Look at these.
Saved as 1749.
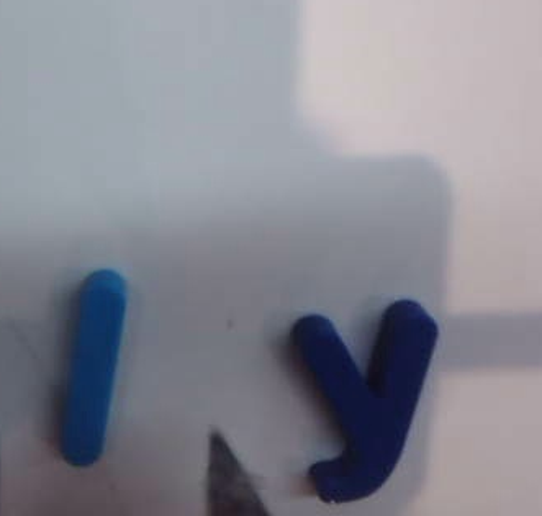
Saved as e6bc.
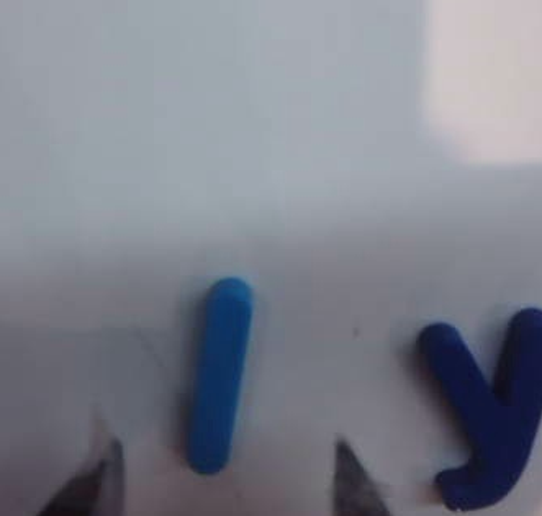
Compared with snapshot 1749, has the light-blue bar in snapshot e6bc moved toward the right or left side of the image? right
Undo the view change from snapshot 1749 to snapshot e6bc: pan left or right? right
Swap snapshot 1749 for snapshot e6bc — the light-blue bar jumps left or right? right
